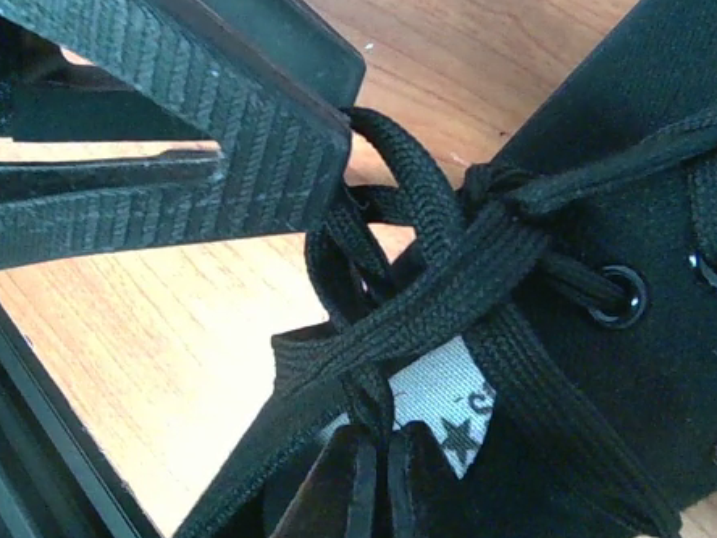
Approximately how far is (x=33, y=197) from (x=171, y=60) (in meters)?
0.03

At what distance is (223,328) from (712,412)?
137 mm

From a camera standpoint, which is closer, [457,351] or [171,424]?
[457,351]

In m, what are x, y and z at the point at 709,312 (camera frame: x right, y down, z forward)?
(0.050, 0.006, 0.089)

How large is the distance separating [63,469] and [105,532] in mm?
27

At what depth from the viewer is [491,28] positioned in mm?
164

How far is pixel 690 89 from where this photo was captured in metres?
0.11

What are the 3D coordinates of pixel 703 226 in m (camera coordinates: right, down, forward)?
(0.048, -0.006, 0.086)

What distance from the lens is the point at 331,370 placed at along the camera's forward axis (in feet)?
0.31

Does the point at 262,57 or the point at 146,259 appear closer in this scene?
the point at 262,57

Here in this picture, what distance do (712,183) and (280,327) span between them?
0.13 m

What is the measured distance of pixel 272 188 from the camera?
0.08 meters

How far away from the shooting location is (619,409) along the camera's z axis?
95 millimetres

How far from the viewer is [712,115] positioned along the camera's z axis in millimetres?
87

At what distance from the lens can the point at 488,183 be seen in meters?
0.09

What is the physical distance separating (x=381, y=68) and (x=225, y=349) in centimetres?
9.5

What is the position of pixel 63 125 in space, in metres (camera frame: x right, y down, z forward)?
(-0.054, -0.027, 0.116)

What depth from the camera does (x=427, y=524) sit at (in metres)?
0.06

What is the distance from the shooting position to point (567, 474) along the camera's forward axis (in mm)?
93

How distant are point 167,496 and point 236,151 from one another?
0.502 feet
